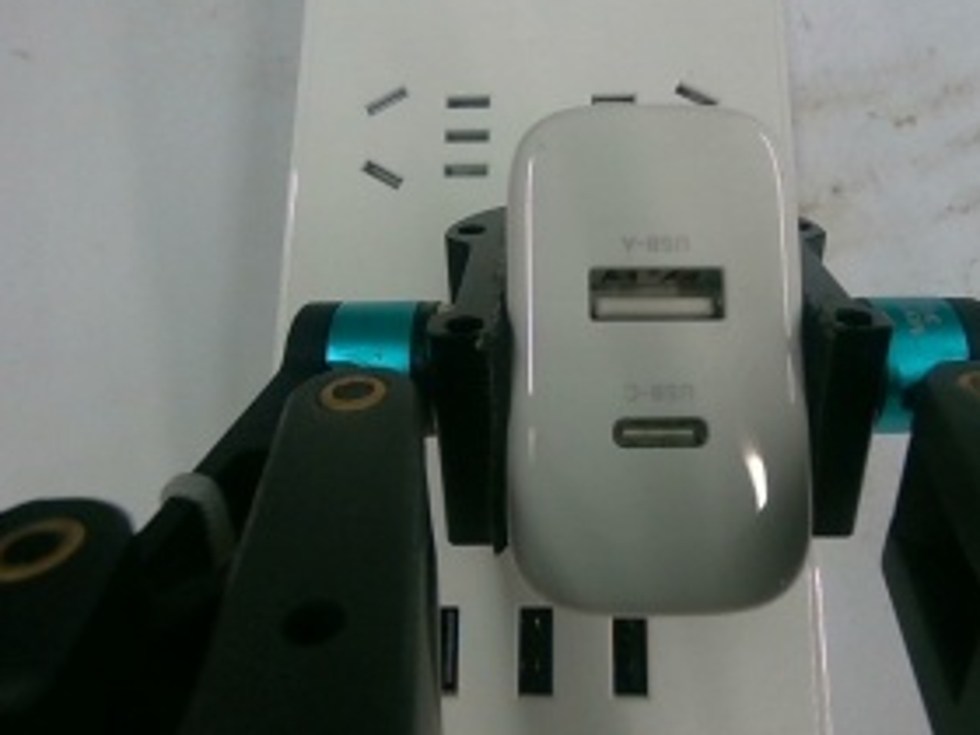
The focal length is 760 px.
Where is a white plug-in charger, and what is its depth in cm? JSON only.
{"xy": [656, 470], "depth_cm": 8.6}
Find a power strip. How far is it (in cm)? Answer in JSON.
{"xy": [509, 8], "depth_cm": 13.6}
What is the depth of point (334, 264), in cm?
12.6
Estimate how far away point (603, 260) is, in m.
0.090
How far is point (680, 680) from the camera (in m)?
0.111
